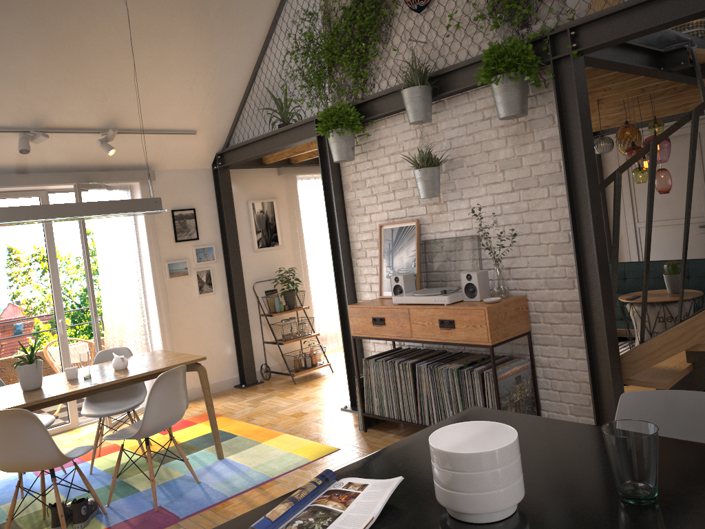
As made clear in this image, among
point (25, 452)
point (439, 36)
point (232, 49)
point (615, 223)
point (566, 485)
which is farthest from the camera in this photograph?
point (232, 49)

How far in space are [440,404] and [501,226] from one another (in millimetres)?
1239

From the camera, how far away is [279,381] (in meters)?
6.55

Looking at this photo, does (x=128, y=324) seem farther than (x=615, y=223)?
Yes

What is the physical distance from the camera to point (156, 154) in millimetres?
6037

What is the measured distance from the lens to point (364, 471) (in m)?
1.51

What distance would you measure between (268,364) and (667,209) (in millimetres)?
5334

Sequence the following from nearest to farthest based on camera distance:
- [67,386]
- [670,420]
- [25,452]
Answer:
[670,420] → [25,452] → [67,386]

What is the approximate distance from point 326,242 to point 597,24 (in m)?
4.62

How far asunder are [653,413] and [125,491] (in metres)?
3.33

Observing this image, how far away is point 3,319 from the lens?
5410 millimetres

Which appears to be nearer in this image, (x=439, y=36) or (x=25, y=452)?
(x=25, y=452)

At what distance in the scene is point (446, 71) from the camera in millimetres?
4111

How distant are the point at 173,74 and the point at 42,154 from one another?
1.34m

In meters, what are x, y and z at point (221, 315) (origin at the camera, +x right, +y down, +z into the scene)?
(-1.41, 0.82, 6.55)

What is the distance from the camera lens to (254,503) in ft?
11.7

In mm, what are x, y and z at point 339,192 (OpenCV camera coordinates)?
(-108, -389, 5152)

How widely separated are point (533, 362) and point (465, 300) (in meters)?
0.58

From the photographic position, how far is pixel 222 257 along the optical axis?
260 inches

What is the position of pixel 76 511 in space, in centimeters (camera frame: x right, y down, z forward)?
(-158, 156, 348)

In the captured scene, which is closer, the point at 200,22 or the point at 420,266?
the point at 420,266

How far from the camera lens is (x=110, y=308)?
5640 millimetres

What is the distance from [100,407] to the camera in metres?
4.62
